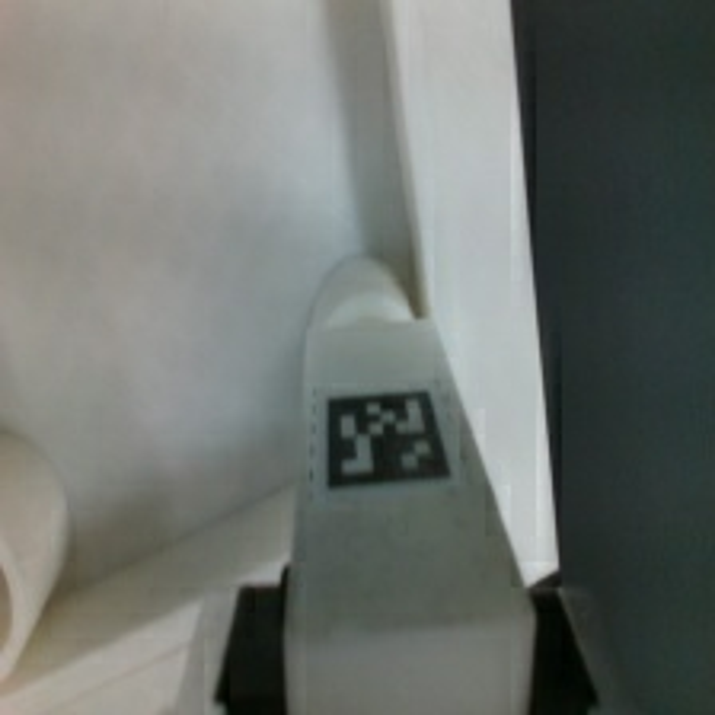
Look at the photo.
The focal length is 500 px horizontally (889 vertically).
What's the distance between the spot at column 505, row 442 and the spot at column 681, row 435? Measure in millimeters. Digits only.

79

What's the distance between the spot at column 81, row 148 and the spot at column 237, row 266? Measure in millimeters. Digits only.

46

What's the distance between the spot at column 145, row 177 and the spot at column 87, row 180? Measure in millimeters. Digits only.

16

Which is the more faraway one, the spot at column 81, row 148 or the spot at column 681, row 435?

spot at column 681, row 435

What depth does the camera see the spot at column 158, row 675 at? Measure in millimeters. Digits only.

144

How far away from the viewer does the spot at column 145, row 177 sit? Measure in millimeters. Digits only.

145

